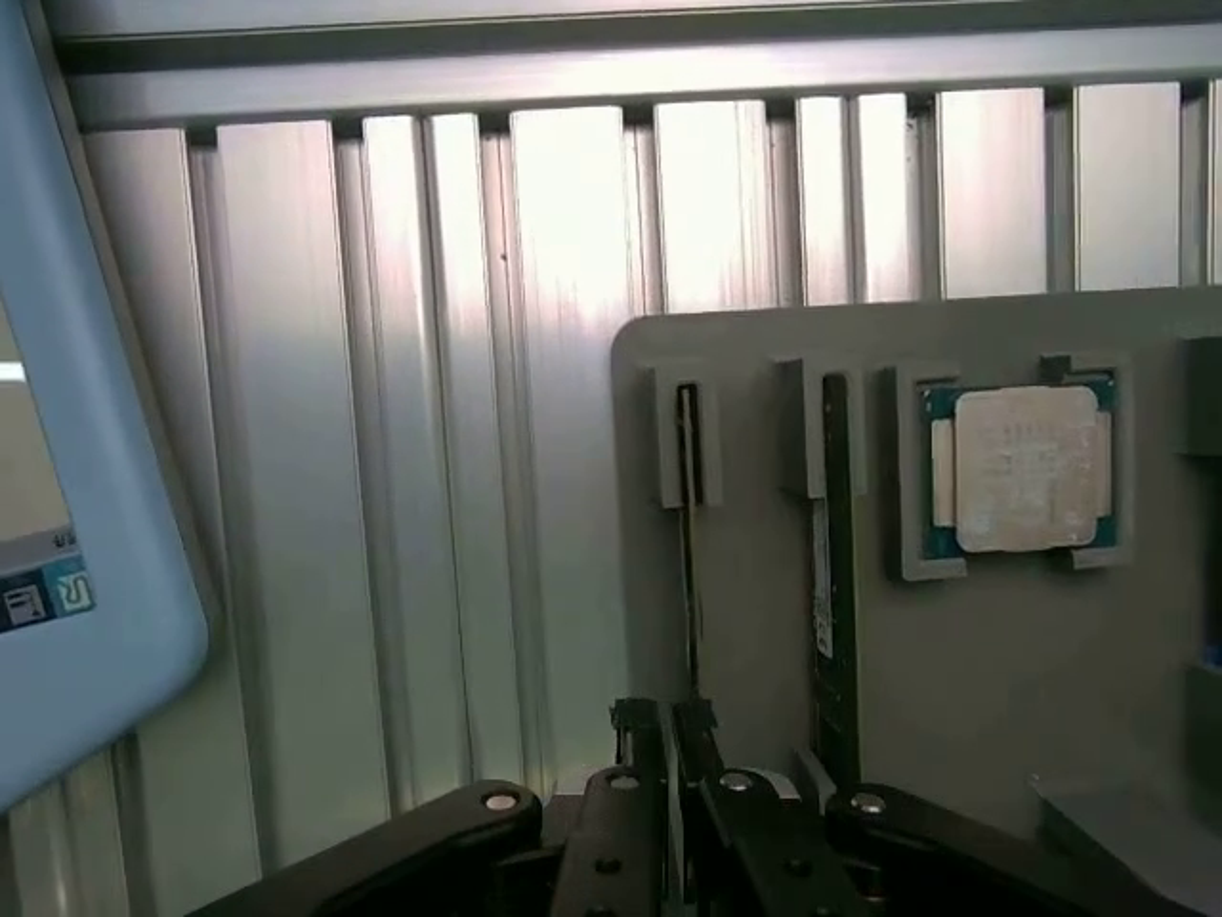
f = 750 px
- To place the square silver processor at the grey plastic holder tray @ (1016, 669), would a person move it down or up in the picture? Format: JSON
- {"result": "down"}
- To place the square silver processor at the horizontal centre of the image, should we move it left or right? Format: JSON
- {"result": "left"}
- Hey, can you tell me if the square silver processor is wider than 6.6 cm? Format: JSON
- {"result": false}
